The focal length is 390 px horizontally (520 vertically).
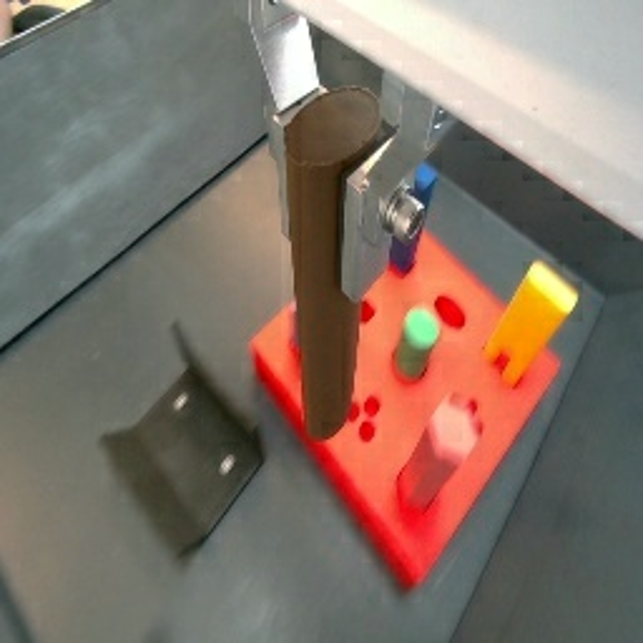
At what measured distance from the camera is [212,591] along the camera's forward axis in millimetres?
355

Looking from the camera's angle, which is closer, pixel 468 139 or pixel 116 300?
pixel 116 300

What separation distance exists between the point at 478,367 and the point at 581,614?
17.2 cm

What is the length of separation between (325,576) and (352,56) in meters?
0.552

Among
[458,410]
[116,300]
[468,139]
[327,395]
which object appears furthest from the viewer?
[468,139]

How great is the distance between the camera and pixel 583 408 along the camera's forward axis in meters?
0.413

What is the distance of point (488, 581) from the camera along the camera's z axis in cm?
35.4

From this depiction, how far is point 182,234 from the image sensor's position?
53.0cm

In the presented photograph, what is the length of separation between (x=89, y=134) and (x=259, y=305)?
269 millimetres

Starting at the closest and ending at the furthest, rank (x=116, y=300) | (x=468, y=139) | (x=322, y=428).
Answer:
(x=322, y=428), (x=116, y=300), (x=468, y=139)

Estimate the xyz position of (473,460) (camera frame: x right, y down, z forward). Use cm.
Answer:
(14.7, 9.7, 36.0)

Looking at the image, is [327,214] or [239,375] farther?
[239,375]

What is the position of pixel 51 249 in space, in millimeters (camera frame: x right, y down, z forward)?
(-318, -65, 470)

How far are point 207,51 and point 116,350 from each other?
1.124 feet

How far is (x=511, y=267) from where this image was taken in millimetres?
521

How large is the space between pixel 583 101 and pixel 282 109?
3.64 inches

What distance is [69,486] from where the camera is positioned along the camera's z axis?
0.390 m

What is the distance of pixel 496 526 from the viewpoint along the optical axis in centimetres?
38.5

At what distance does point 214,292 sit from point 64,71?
0.887ft

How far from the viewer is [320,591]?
358 mm

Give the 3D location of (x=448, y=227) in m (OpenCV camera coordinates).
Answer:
(0.188, -0.099, 0.547)

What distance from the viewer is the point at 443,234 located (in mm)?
542
